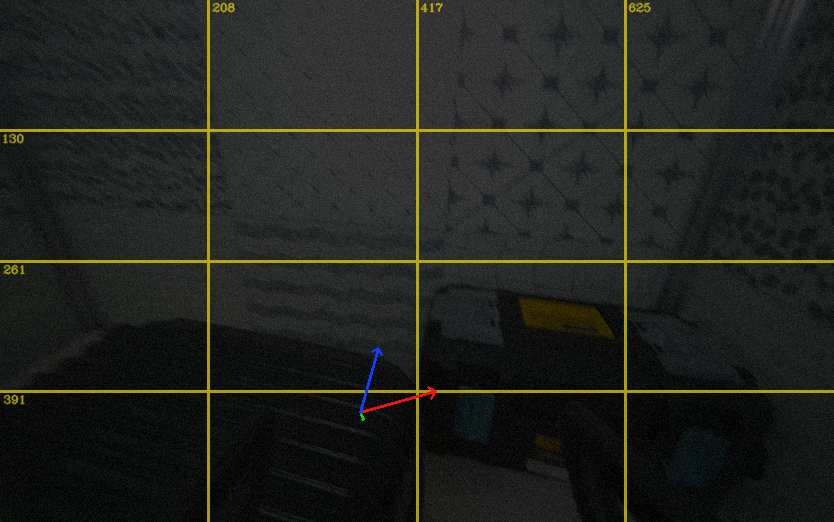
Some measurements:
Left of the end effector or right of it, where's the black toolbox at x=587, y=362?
right
